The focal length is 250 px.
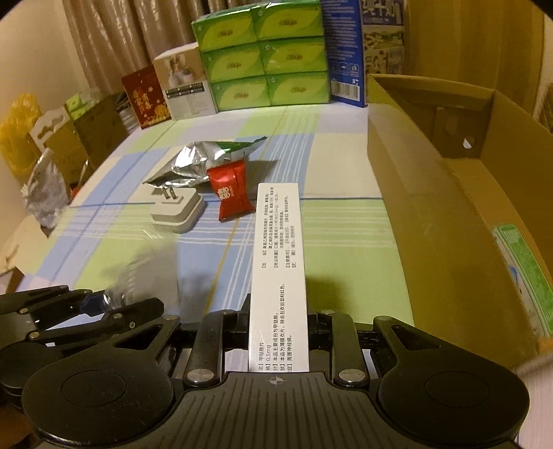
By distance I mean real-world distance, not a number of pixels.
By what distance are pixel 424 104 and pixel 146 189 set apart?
0.46 metres

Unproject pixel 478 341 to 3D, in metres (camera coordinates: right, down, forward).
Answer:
(0.098, 0.049, 0.088)

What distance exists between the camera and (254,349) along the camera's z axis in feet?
0.29

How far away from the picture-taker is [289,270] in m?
0.11

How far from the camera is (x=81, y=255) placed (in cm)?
32.3

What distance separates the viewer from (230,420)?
43 millimetres

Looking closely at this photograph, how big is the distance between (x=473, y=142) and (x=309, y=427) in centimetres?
45.1

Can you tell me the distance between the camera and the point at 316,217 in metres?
0.30

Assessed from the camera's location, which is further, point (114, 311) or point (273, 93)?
point (273, 93)

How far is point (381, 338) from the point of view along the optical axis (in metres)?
0.08

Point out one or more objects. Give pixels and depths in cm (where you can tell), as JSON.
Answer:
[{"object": "open brown cardboard box", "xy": [449, 193], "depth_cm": 12.1}, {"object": "long white medicine box", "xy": [279, 272], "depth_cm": 10.8}, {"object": "green-printed carton", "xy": [525, 276]}]

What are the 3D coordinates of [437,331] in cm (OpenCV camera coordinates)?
(10.9, 6.2, 14.1)

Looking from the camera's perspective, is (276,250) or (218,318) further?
(276,250)

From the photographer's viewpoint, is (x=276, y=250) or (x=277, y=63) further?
(x=277, y=63)

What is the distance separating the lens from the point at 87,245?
336mm

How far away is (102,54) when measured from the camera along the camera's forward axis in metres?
1.14

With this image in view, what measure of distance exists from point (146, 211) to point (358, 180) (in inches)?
12.36

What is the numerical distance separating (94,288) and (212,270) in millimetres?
172
